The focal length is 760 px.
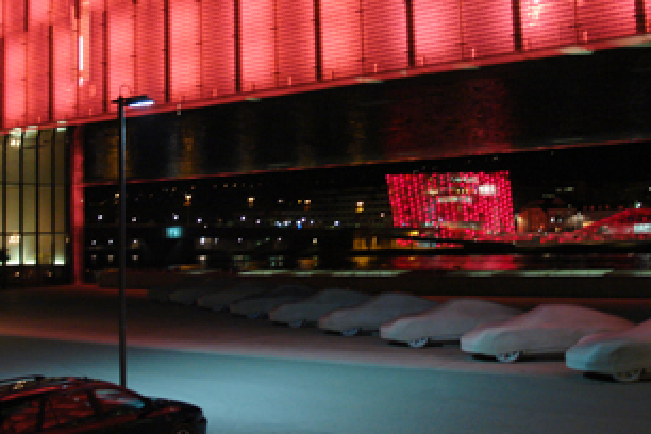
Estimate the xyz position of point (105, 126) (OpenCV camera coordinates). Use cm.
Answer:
(-934, -385, 3192)

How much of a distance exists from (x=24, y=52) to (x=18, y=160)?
75.7 ft

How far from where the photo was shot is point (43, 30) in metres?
26.0

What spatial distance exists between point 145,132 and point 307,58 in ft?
44.3

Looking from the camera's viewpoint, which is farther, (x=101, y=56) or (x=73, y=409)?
(x=101, y=56)

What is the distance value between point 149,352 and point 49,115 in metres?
9.54

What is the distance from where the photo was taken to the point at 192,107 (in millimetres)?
22998

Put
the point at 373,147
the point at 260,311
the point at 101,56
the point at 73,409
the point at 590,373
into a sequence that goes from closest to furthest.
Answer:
the point at 73,409, the point at 590,373, the point at 101,56, the point at 260,311, the point at 373,147

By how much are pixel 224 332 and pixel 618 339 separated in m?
13.7

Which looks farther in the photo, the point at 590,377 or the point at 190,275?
the point at 190,275

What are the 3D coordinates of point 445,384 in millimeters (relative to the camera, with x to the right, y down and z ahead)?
(2452, 3378, 16127)

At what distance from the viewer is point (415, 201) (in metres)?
79.0

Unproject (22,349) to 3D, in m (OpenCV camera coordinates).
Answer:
(-8.84, 3.83, 22.52)

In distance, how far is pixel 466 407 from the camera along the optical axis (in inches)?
547

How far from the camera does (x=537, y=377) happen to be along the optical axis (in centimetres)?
1664

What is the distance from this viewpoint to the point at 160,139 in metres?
34.2

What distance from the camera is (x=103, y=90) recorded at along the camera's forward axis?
2452 cm

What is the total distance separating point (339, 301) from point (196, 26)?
10.4 metres

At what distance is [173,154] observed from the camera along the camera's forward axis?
1578 inches

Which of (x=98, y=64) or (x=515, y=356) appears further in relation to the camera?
(x=98, y=64)

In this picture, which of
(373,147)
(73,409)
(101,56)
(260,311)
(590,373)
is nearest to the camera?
(73,409)

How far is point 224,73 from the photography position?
870 inches

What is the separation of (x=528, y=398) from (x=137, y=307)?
24333 mm
